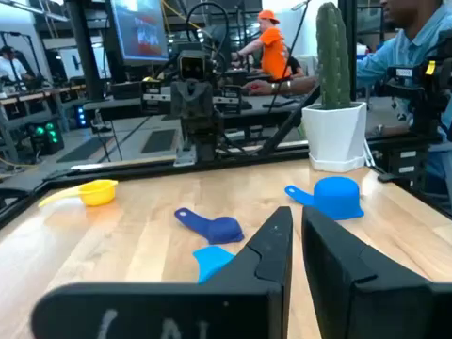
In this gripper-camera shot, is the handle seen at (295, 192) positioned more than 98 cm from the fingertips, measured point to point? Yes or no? no
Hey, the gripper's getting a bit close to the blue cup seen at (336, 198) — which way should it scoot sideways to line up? right
